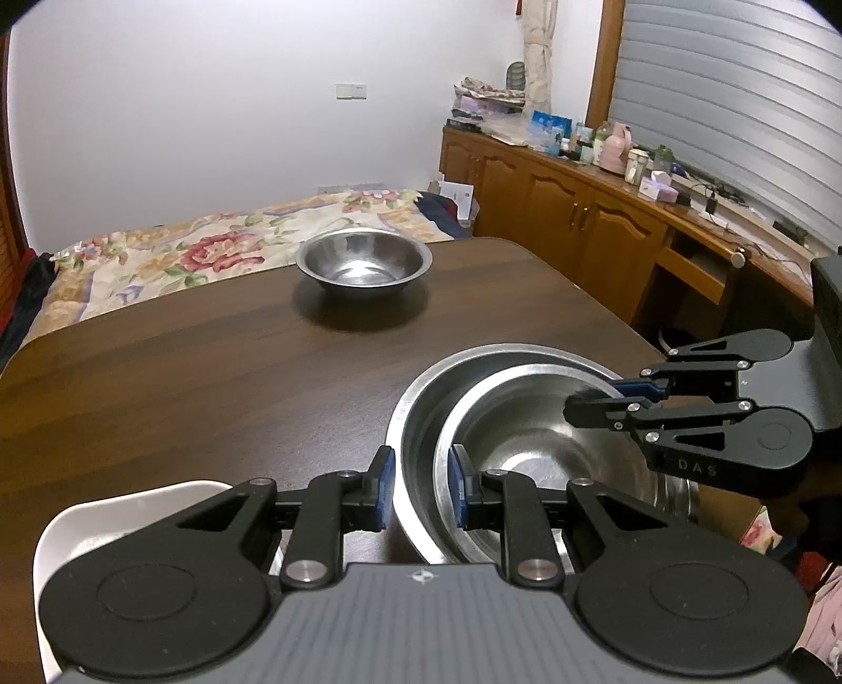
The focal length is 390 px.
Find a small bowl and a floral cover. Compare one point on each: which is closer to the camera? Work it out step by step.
Small bowl: pixel (352, 262), depth ≈ 41.2 cm
Floral cover: pixel (118, 269), depth ≈ 86.8 cm
Compare the depths: 41.2 < 86.8
Answer: small bowl
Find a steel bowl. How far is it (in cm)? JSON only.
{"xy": [419, 416], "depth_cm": 19.5}
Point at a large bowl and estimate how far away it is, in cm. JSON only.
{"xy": [510, 423], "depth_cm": 21.7}
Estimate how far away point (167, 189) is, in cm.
153.4
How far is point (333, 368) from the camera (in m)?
0.300
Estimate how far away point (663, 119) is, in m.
1.291
